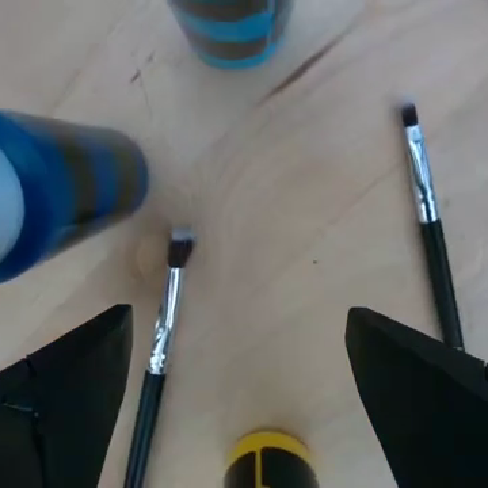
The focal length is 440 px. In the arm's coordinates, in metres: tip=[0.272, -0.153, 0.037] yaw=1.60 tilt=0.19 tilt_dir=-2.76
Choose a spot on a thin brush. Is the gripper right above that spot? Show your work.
Thin brush: pixel (180, 251)
Where the gripper would land: (235, 279)
Gap right in the image ≈ -0.019 m
Gap up in the image ≈ 0.011 m
Image right, in the arm's axes = (cos(yaw), sin(yaw)) = (cos(1.60), sin(1.60)) = (-0.029, 1.000)
Image up, in the arm's axes = (-sin(yaw), cos(yaw)) = (-1.000, -0.029)
Move = gap right · image right + gap up · image up = -0.019 · (-0.029, 1.000) + 0.011 · (-1.000, -0.029) = (-0.010, -0.019) m
New position = tip + move = (0.272, -0.153) + (-0.010, -0.019) = (0.262, -0.172) m
Distance to move = √((-0.010)² + (-0.019)²) = 0.021 m
Lined up (within 0.02 m)? 0.021 ≥ 0.02, so no
